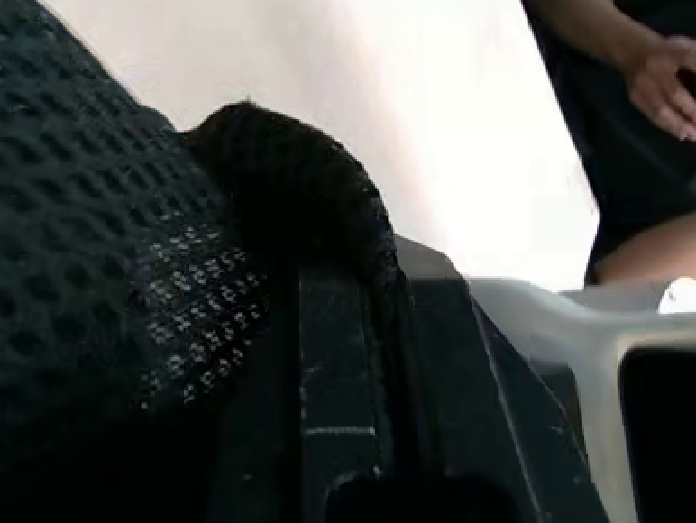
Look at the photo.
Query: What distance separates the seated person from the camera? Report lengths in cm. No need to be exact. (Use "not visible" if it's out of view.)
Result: 84
